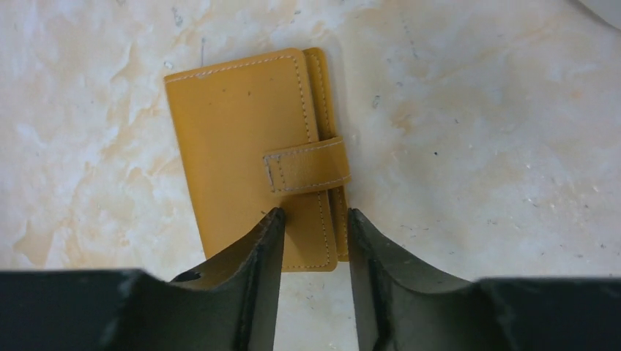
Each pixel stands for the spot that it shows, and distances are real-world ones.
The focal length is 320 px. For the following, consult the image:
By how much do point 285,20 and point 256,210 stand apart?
0.095 meters

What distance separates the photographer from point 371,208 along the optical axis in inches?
6.20

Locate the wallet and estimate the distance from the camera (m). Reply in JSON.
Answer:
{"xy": [242, 146], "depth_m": 0.152}

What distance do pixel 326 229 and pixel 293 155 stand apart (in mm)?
39

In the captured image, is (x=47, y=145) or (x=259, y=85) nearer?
(x=259, y=85)

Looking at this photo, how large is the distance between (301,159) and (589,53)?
0.126 meters

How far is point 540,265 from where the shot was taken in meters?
0.142

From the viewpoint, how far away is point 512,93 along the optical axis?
5.34 inches

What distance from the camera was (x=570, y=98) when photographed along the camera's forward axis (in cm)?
13.1

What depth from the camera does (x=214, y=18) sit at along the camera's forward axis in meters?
0.164

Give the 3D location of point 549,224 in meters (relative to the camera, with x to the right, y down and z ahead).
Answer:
(0.104, 0.022, 0.139)

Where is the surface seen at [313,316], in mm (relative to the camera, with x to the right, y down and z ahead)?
(-1, 78, 174)

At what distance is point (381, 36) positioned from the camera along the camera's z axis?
0.478 feet

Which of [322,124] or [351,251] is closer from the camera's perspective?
[351,251]

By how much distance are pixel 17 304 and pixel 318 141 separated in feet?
0.394

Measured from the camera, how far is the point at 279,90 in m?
0.143

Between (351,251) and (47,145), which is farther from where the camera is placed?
(47,145)

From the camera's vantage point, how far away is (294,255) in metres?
0.156
